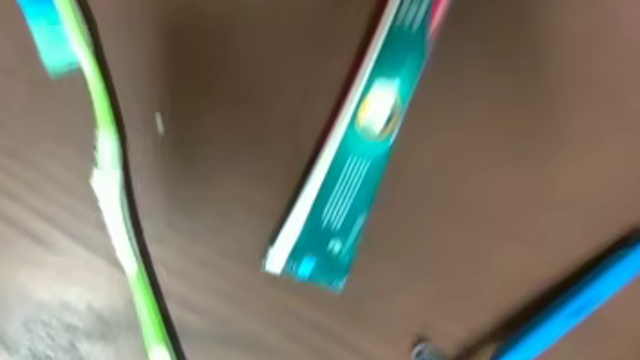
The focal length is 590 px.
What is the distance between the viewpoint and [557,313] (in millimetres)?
245

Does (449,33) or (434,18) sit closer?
(434,18)

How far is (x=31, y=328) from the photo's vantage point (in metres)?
0.211

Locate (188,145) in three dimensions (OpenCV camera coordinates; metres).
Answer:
(-0.049, -0.013, 0.218)

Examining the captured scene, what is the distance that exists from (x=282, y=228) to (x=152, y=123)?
6.2 cm

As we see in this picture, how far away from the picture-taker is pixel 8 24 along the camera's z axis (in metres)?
0.202

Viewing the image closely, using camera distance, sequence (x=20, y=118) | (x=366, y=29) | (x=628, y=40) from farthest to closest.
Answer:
(x=628, y=40), (x=366, y=29), (x=20, y=118)

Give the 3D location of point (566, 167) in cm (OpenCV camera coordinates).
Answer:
(9.9, -0.4, 25.0)

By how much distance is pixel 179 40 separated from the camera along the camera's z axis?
215 mm

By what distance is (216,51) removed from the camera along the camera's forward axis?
217 millimetres

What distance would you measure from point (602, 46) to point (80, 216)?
0.214 meters

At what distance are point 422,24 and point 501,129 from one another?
59mm

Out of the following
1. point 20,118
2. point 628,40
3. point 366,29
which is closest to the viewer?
point 20,118

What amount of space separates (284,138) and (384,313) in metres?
0.082

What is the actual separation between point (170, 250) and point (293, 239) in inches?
1.86

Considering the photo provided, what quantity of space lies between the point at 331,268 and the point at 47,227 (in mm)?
108

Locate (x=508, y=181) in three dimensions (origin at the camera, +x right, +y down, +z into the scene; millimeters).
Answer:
(75, 1, 245)

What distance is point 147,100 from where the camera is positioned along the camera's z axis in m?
0.214

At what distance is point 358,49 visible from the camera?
0.228 metres

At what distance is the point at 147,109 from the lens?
0.214 metres

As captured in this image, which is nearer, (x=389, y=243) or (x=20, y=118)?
(x=20, y=118)

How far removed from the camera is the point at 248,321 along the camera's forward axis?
22.9 centimetres

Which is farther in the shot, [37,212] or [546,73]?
[546,73]
